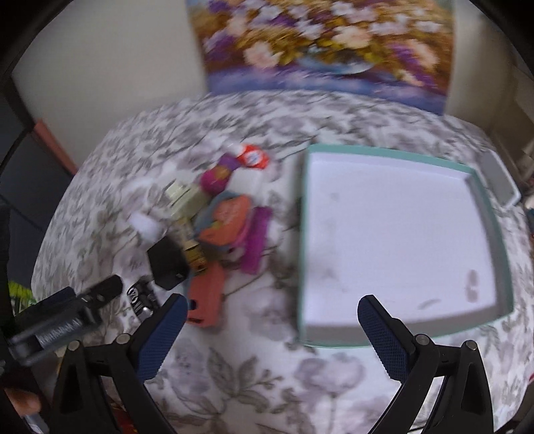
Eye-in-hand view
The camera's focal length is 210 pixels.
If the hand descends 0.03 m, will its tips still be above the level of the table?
Yes
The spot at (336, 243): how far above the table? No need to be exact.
Approximately 0.00 m
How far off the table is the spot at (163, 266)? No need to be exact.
Approximately 0.03 m
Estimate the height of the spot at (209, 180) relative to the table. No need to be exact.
Approximately 0.03 m
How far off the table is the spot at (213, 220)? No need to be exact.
Approximately 0.04 m
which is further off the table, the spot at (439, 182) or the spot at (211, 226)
The spot at (211, 226)
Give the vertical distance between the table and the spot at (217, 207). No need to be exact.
Approximately 0.04 m
